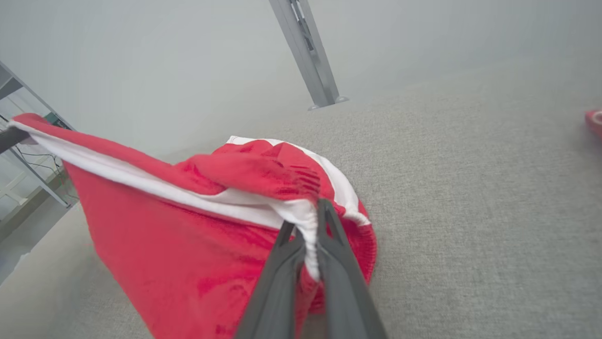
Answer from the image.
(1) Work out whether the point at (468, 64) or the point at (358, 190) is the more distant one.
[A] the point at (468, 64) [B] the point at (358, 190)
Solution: A
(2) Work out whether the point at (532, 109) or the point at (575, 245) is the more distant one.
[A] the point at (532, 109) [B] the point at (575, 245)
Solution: A
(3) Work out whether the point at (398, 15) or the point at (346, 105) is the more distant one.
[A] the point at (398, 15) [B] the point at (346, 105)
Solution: A
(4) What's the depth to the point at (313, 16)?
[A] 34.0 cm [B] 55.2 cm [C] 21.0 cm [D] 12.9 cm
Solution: B
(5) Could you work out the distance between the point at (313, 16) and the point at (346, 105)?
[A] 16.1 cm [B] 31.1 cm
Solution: B
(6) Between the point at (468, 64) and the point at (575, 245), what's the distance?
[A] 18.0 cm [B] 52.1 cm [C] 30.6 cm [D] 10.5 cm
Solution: B
